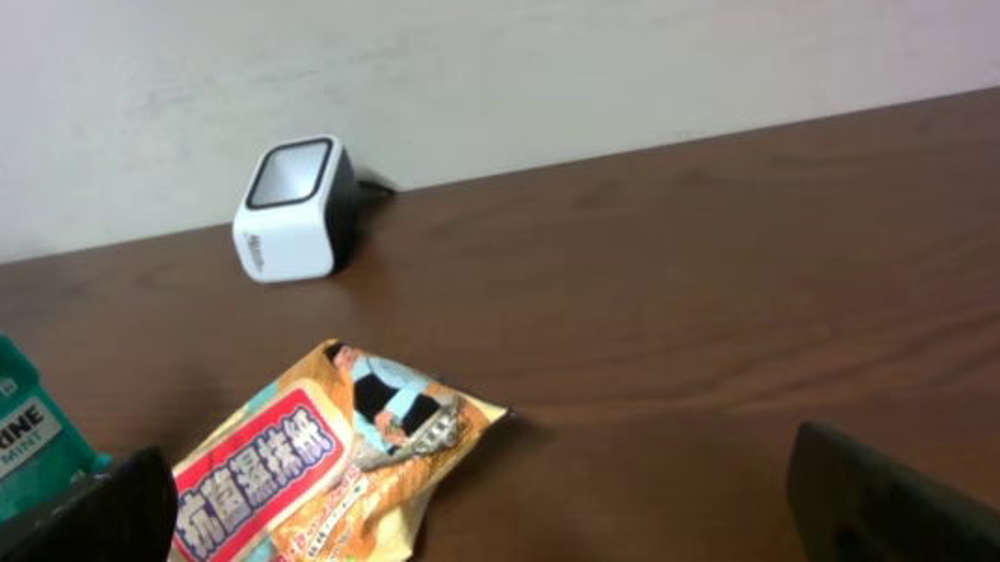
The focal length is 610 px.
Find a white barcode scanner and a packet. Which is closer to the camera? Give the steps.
White barcode scanner: at (297, 213), depth ≈ 49.6 cm
Packet: at (306, 482), depth ≈ 26.3 cm
Compare the depths: 26.3 < 49.6
Closer: packet
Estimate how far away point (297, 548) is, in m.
0.25
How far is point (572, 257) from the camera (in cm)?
44.3
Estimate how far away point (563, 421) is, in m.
0.31
